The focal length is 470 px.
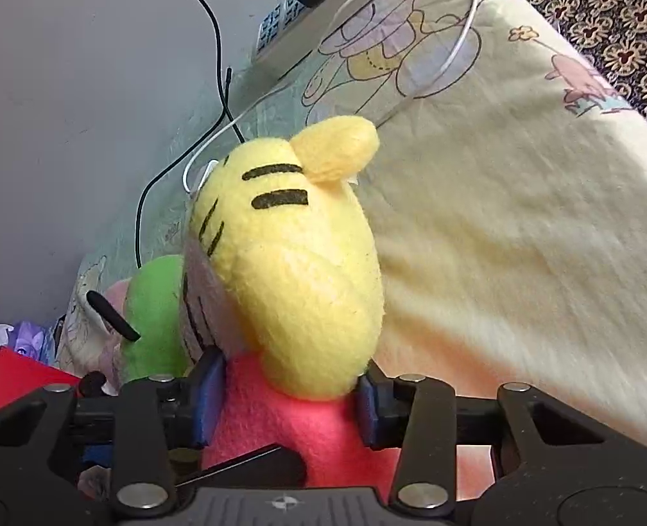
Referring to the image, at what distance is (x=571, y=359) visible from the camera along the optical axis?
0.15m

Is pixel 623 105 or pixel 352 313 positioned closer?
pixel 352 313

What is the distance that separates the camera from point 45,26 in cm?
48.6

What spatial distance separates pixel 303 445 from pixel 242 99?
18.04 inches

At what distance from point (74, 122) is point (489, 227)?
0.62 meters

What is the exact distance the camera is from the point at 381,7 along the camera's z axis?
0.35 metres

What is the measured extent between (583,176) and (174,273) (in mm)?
222

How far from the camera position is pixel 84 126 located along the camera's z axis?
612 millimetres

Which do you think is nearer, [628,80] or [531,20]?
[531,20]

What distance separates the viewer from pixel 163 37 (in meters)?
0.54

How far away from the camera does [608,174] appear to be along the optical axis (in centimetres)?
16.2

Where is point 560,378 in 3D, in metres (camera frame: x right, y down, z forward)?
(0.082, 0.040, 0.148)

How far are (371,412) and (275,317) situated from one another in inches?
1.15

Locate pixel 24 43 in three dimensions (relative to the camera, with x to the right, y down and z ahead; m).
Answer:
(-0.395, -0.289, 0.497)

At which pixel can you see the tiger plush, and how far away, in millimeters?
(296, 272), 103 millimeters

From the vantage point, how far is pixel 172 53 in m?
0.55

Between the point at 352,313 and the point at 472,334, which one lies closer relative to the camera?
the point at 352,313

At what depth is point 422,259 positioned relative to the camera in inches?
8.69
